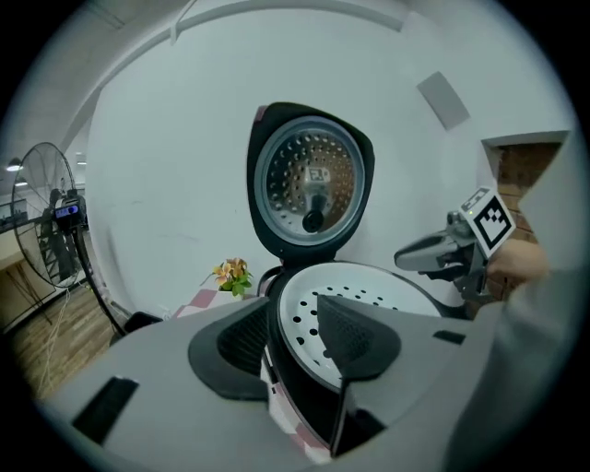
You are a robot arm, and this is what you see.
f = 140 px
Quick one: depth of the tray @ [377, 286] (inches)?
roughly 7.2 inches
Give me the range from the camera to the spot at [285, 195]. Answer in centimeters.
roughly 22.4 centimeters
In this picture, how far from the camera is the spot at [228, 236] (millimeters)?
roughly 478 millimeters
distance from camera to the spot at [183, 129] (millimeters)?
roughly 374 millimeters
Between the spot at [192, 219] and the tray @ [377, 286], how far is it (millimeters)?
roughly 602 millimeters
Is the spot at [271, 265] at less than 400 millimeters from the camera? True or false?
false
